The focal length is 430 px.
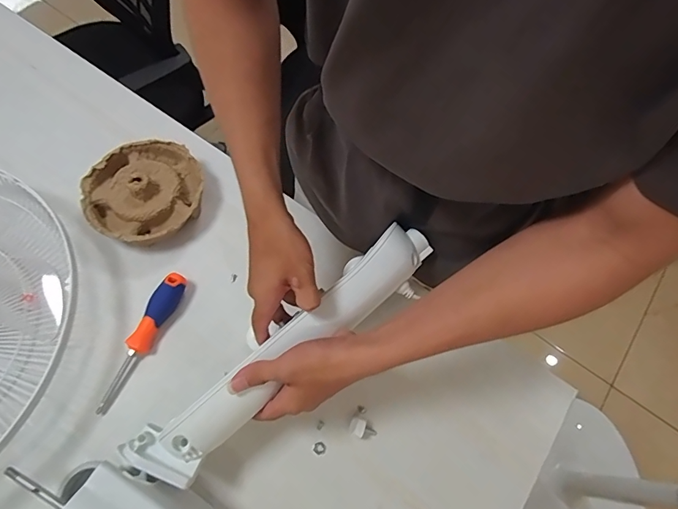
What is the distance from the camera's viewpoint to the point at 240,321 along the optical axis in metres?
0.569

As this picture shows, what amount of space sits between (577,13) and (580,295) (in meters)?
0.201

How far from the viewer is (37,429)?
0.499 meters

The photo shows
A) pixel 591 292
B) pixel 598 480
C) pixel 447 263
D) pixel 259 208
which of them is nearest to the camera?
pixel 591 292

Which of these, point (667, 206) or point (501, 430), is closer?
point (667, 206)

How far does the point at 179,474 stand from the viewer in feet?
1.357

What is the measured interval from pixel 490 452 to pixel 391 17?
1.547ft

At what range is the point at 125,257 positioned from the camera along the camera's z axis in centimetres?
58.6

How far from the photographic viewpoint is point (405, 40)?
27.1 cm

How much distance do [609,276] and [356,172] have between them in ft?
0.851

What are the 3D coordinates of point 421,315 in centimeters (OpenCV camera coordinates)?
(7.4, 5.5, 38.2)

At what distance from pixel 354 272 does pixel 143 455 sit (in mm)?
277

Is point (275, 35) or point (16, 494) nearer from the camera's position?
point (275, 35)

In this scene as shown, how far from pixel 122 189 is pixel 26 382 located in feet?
0.887

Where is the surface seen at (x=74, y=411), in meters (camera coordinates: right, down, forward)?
(-0.317, 0.187, 0.509)

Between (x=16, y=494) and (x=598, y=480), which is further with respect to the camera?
(x=598, y=480)

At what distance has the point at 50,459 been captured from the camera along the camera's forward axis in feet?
1.577

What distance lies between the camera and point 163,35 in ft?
2.843

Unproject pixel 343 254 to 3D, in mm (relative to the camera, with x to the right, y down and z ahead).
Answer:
(6, 0, 604)

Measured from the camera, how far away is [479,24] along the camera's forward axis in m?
0.240

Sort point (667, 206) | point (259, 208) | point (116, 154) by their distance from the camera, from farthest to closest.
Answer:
1. point (116, 154)
2. point (259, 208)
3. point (667, 206)

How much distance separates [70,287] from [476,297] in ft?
1.456

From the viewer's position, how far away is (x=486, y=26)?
0.783 ft
